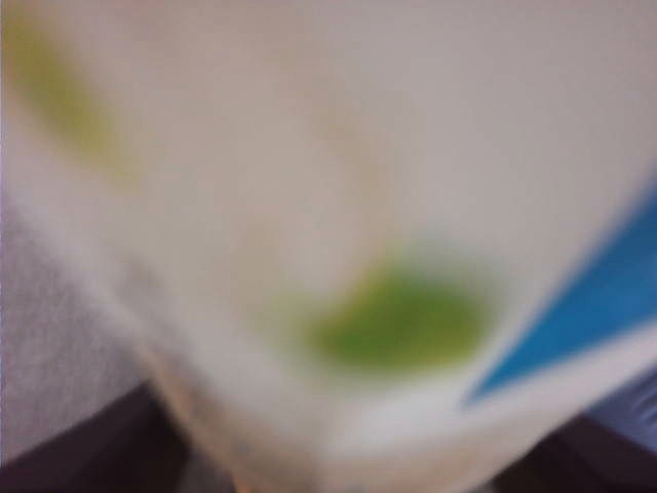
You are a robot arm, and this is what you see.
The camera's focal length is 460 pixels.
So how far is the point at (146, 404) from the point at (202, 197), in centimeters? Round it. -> It comes to 13 centimeters.
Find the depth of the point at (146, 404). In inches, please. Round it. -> 4 inches or so.
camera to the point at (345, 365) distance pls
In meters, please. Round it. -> Its depth is about 0.13 meters.
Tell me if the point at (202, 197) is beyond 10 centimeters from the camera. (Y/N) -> Y
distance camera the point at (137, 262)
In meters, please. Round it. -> 0.22 meters from the camera.
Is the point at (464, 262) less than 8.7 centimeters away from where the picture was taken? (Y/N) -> N
